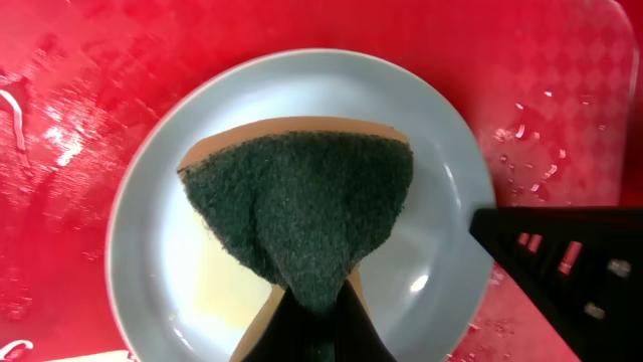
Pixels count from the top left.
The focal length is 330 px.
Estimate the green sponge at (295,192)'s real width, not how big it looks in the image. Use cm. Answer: 4.1 centimeters
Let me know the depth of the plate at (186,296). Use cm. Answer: 15.7 centimeters
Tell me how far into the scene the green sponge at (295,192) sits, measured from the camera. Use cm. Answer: 7.5 centimeters
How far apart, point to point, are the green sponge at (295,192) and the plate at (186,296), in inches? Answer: 4.5 inches
